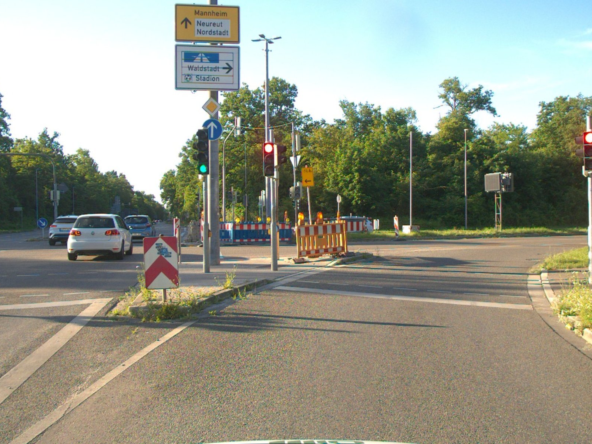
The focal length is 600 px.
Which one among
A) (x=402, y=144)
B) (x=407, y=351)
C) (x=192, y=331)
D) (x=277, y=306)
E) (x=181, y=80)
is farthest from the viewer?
(x=402, y=144)

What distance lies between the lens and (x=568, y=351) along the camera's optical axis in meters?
7.04

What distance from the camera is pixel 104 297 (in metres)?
10.7

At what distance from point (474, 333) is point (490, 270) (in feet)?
30.1

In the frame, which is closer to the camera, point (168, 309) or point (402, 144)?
point (168, 309)

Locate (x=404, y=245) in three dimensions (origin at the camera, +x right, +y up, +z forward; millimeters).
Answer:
(5094, -1060, 28034)

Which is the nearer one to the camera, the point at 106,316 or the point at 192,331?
the point at 192,331

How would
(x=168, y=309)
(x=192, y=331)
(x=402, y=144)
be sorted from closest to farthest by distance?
(x=192, y=331) → (x=168, y=309) → (x=402, y=144)

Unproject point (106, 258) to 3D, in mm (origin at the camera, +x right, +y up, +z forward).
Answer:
(-6648, -1220, 20798)

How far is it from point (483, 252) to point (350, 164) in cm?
3964

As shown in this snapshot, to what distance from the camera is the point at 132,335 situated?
24.4 feet

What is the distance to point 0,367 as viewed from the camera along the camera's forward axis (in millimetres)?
5889

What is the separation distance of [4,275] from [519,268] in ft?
45.1

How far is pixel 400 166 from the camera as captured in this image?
7215 cm

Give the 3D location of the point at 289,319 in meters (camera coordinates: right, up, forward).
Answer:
(-0.09, -1.33, 8.58)

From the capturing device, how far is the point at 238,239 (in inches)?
1148

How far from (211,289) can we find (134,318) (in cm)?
252

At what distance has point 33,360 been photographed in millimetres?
6236

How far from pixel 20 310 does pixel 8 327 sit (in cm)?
145

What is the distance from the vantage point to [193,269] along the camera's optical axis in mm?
15858

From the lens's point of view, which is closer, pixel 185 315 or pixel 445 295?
pixel 185 315

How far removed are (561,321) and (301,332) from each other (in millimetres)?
4195

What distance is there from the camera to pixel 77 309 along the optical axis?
9.33 meters
